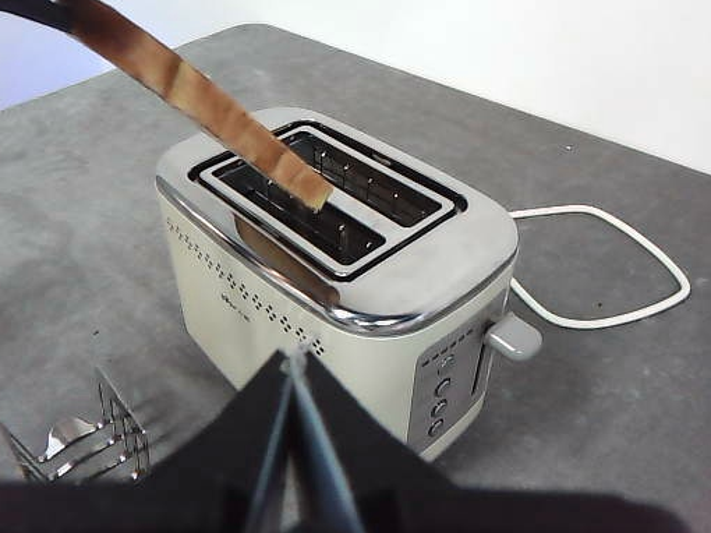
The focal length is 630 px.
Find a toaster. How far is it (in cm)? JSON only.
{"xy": [304, 314], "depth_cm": 35.0}
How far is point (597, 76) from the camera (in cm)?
76.9
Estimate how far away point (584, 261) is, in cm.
61.8
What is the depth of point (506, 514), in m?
0.06
